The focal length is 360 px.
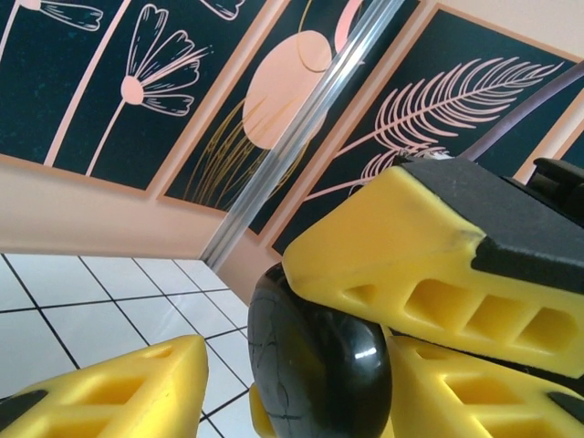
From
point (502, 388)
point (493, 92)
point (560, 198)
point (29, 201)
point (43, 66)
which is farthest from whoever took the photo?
point (493, 92)

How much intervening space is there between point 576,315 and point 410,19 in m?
0.841

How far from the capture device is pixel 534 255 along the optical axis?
62 mm

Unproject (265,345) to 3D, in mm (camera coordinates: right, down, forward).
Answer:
(-6, 31, 91)

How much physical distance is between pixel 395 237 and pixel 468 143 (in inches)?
27.71

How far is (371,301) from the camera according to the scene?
0.240 feet

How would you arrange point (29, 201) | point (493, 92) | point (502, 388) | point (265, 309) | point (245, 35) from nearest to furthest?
point (502, 388), point (265, 309), point (29, 201), point (245, 35), point (493, 92)

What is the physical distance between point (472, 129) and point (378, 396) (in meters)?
0.721

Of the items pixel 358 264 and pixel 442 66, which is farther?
pixel 442 66

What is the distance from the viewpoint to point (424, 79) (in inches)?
28.66

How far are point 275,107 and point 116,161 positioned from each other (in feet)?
1.093

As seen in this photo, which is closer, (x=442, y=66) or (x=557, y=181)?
(x=557, y=181)

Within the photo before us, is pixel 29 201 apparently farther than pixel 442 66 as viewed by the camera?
No

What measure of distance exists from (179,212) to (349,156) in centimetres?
37.0

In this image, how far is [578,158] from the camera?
0.609 meters

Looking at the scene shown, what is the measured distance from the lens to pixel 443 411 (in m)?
0.058

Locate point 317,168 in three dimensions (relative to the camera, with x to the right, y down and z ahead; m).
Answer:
(0.059, -0.116, 0.798)

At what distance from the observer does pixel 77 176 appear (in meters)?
0.489

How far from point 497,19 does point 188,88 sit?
1.973 feet

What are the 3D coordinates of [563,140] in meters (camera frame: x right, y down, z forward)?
(0.475, -0.141, 0.621)

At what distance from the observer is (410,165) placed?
90mm

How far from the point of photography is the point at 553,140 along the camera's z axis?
626 millimetres

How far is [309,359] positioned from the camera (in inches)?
2.99
